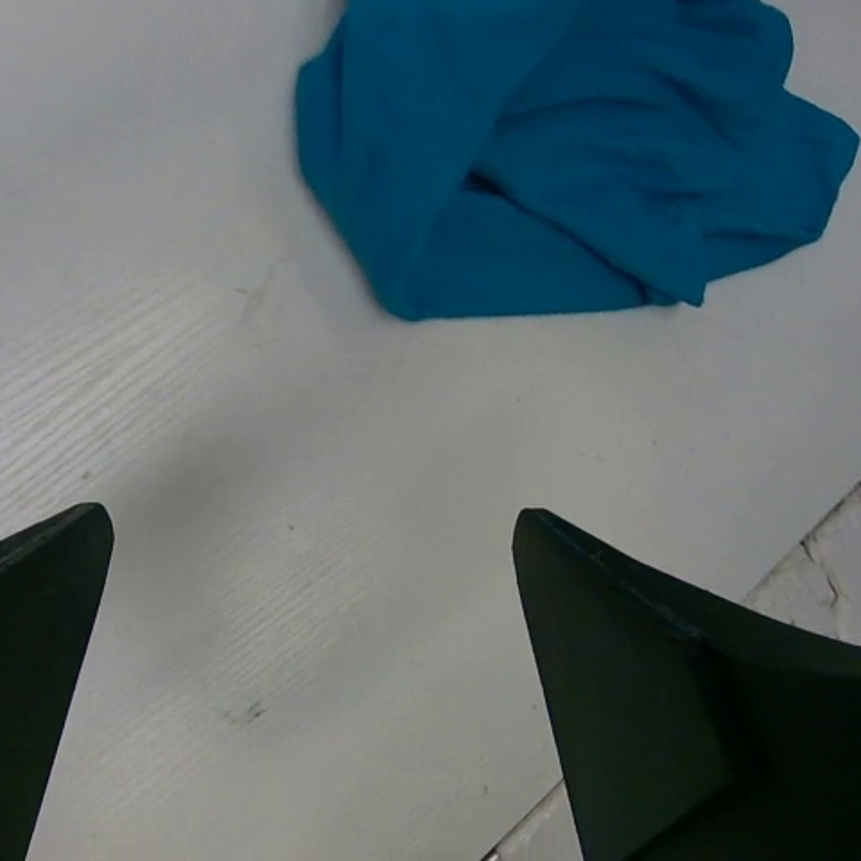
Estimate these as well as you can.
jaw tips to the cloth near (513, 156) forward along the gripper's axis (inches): 8.4
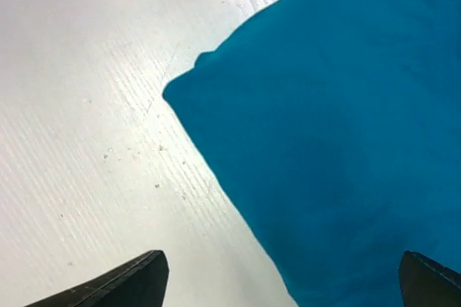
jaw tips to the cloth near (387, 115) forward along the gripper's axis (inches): 3.5
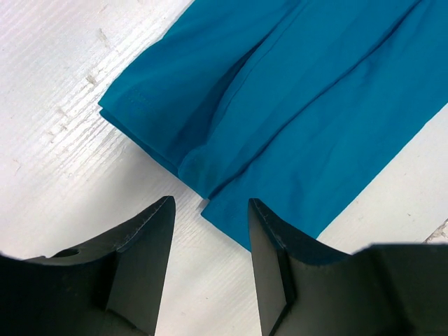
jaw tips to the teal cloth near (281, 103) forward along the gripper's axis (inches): 3.6
